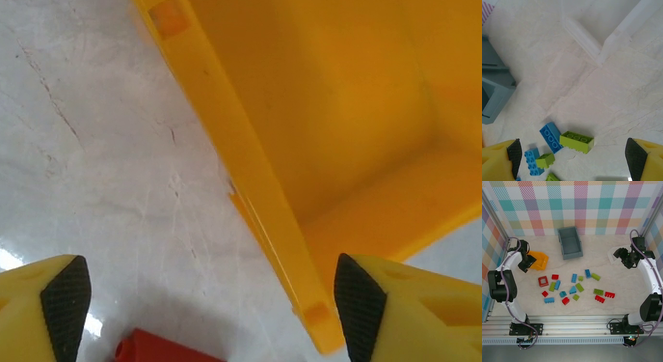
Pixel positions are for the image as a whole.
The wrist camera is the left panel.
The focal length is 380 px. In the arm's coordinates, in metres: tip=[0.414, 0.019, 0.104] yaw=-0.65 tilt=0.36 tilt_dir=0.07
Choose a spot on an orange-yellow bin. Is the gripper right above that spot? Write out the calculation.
Orange-yellow bin: at (196, 92)
Where the gripper would land: (162, 173)
Error right in the picture ≈ -0.004 m
Error up in the picture ≈ 0.045 m
Picture right, in the arm's axes = (cos(yaw), sin(yaw)) = (cos(-0.65), sin(-0.65)) = (0.796, -0.605)
Picture up, in the arm's axes = (-sin(yaw), cos(yaw)) = (0.605, 0.796)
Move = error right × picture right + error up × picture up = -0.004 × (0.796, -0.605) + 0.045 × (0.605, 0.796) = (0.024, 0.038) m
Goal = tip + move = (0.414, 0.019) + (0.024, 0.038) = (0.438, 0.057) m
Distance to move = √(0.024² + 0.038²) = 0.045 m
Lined up (within 0.02 m)? 0.045 ≥ 0.02, so no
